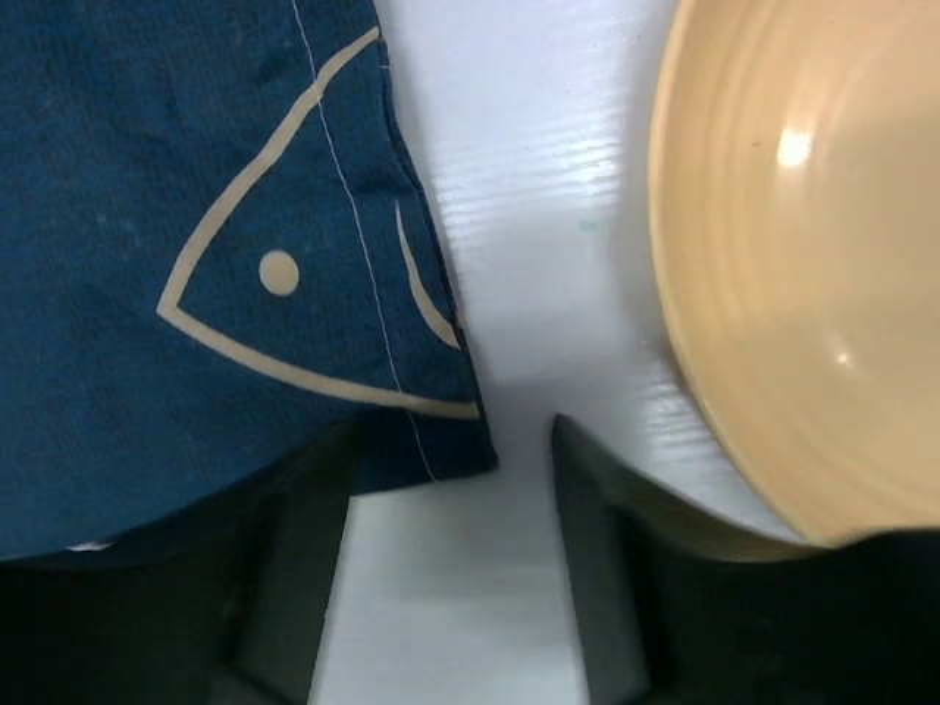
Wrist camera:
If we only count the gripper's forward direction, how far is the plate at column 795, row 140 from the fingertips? 3.8 centimeters
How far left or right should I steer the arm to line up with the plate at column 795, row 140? 7.7 centimeters right
